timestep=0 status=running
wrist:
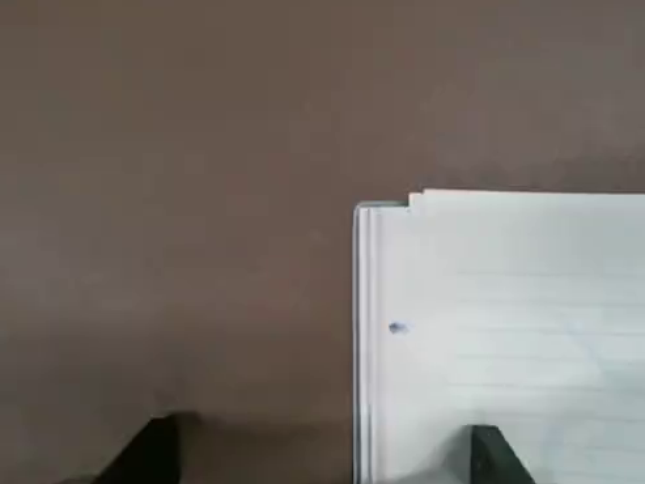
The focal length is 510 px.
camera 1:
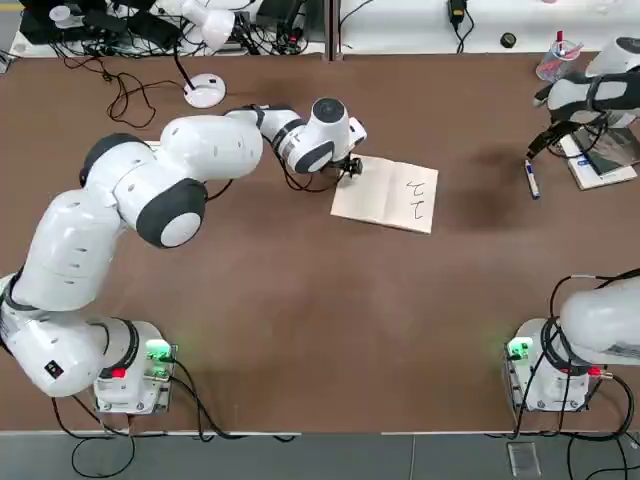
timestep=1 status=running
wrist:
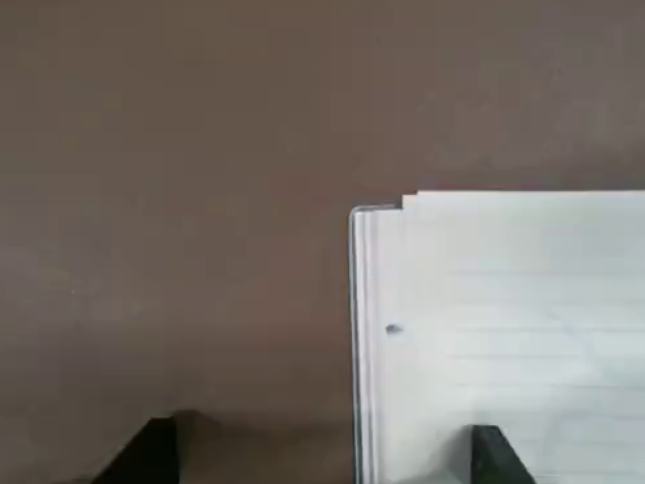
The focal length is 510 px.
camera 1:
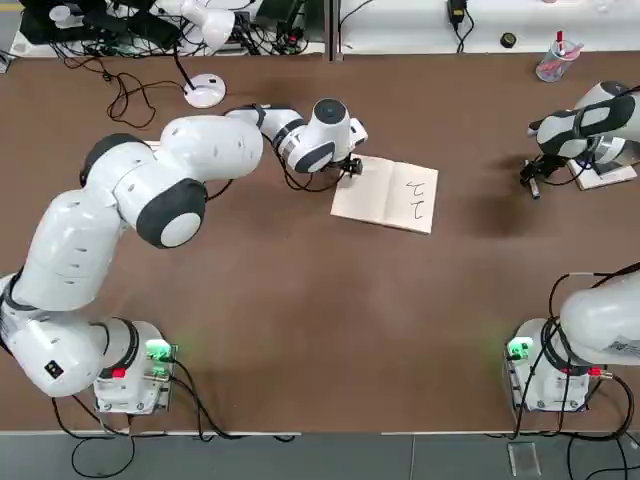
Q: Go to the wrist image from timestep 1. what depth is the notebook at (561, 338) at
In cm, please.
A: 13.6
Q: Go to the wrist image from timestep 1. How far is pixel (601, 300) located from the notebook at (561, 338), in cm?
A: 1.5
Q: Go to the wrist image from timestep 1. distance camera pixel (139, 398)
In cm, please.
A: 15.1
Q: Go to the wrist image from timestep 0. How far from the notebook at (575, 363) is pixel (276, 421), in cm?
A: 8.7
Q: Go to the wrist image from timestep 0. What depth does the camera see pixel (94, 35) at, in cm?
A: 15.5
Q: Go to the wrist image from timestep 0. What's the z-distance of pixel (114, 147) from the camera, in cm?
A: 15.3
